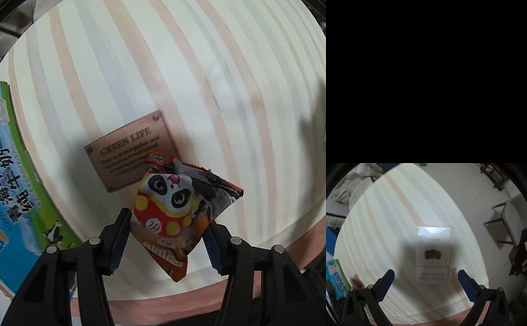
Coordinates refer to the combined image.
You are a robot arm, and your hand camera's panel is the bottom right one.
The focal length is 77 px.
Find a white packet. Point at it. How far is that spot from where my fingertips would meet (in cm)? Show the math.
Where the fingertips would meet: at (426, 269), depth ≈ 12.9 cm
White packet: at (433, 255), depth ≈ 12.8 cm
Ahead = object depth − fingertip depth = 12.8 − 12.9 = -0.1 cm
Right of the fingertips ≈ 1.2 cm
Down from the fingertips ≈ -2.4 cm
Straight-line distance = √(ahead² + right² + down²) = √((-0.1)² + 1.2² + (-2.4)²) = 2.7 cm
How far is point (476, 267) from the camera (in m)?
0.13
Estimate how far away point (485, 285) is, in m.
0.14
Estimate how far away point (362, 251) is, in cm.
14.7
